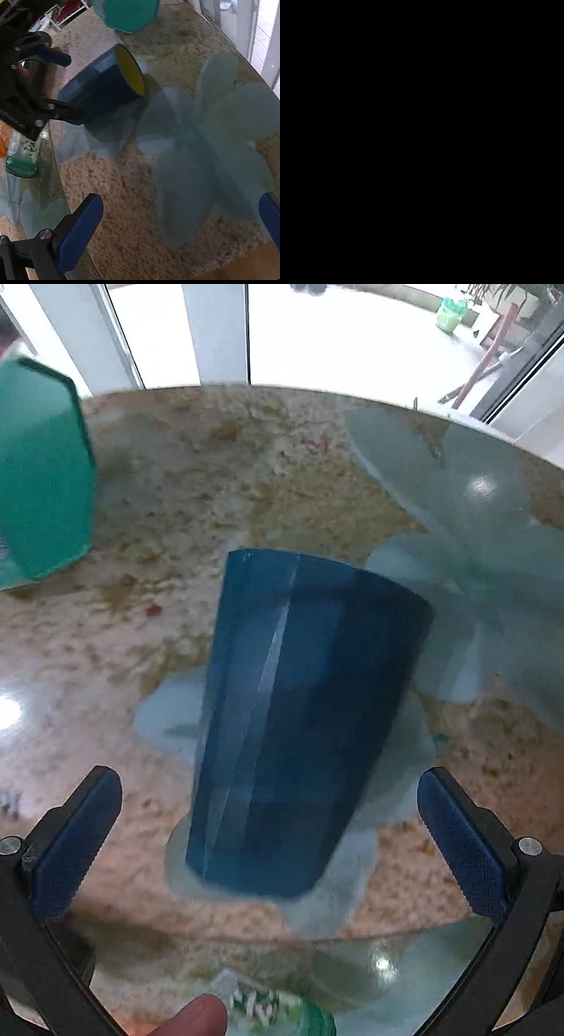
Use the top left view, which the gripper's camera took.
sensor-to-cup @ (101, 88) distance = 21.0 centimetres
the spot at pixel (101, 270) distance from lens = 21.9 centimetres
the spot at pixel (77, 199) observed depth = 25.9 centimetres
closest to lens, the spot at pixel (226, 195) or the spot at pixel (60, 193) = The spot at pixel (226, 195)
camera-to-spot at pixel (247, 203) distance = 16.8 centimetres
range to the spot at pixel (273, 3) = 42.6 centimetres
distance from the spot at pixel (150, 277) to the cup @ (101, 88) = 23.7 centimetres
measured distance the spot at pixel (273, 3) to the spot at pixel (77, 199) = 85.5 centimetres
